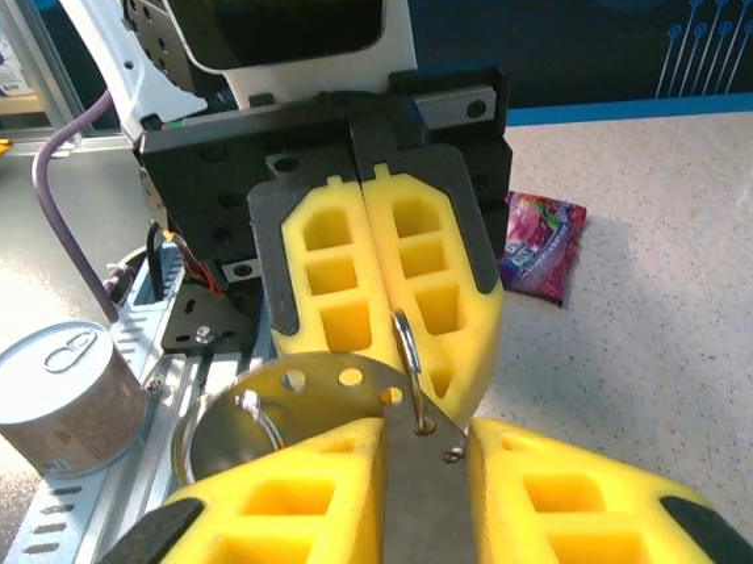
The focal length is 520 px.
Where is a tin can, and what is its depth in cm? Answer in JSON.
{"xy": [71, 400], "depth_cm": 28.8}
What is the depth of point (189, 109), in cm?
35.4
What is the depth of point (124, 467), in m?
0.33
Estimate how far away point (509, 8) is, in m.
0.66
